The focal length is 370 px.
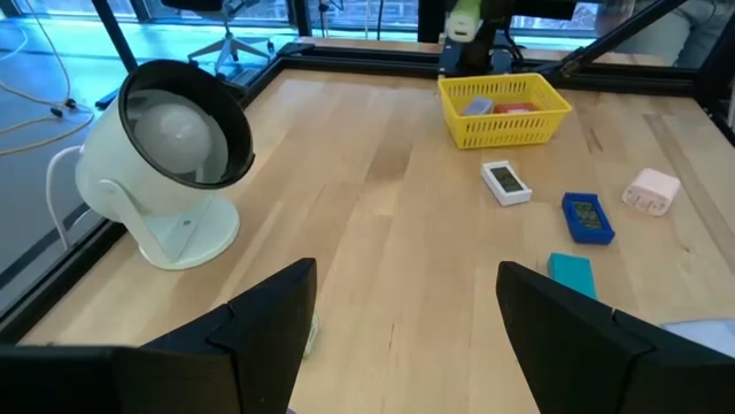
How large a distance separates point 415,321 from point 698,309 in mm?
248

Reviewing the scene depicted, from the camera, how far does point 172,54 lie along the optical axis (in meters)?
3.04

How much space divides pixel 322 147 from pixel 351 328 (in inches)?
11.18

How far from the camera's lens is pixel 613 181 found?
45.1 centimetres

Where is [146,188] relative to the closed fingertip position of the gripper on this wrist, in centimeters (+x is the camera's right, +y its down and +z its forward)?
(-18.6, -3.7, 17.9)

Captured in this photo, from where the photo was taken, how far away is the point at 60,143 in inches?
86.67

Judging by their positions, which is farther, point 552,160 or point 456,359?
point 552,160

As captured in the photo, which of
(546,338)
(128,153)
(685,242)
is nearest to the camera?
(546,338)

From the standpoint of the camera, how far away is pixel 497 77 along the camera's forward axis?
541 mm

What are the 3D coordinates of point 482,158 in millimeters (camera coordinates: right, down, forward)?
(149, -70, 494)

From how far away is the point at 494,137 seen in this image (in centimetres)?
49.2

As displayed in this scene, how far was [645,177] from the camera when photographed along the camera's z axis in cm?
41.2

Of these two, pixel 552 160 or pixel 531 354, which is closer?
pixel 531 354

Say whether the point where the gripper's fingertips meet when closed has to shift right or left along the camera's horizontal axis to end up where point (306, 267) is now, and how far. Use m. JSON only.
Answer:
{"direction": "left", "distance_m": 0.027}

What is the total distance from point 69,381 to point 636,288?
41.3 cm

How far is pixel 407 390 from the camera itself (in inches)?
11.05

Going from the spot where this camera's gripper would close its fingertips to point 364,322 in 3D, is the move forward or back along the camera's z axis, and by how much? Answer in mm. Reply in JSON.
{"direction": "forward", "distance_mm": 215}

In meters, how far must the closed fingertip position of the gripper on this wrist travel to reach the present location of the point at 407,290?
0.24

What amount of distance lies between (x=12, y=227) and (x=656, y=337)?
233.9 cm

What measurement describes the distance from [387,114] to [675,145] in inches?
15.88

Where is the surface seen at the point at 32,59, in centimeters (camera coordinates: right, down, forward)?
(-290.8, -130.1, 316.9)

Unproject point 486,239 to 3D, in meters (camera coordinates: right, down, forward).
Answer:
(0.121, 0.030, 0.389)

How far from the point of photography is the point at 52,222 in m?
1.70

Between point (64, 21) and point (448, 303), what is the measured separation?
4.94 meters

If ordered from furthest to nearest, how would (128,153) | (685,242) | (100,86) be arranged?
1. (100,86)
2. (685,242)
3. (128,153)

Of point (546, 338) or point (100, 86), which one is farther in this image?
point (100, 86)

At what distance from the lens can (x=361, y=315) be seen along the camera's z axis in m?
0.33
